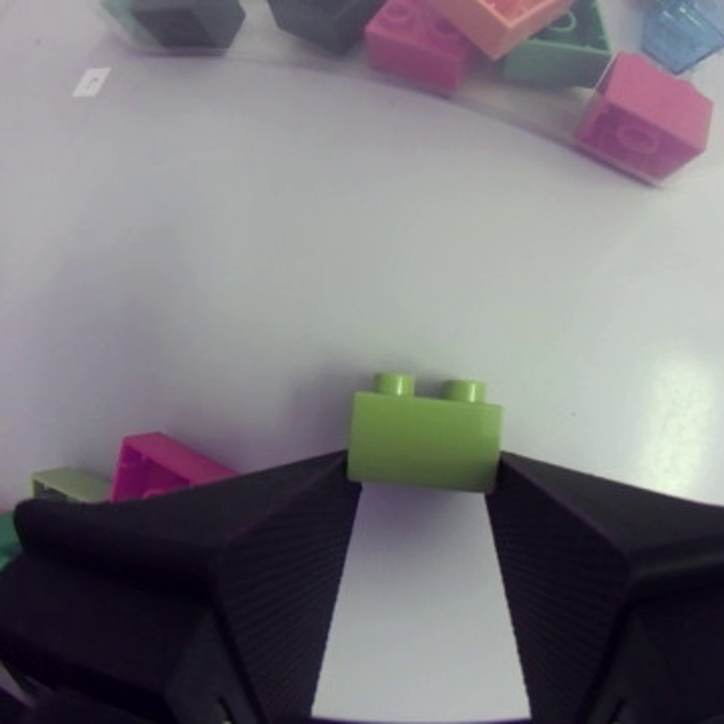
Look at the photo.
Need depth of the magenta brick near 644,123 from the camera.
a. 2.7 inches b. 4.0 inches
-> b.
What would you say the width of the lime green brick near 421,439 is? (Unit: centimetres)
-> 1.8 centimetres
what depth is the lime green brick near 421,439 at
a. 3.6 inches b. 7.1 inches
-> a.
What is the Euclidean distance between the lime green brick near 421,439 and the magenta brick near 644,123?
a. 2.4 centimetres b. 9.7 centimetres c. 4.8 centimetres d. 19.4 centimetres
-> b.
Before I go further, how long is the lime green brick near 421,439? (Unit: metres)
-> 0.031 metres
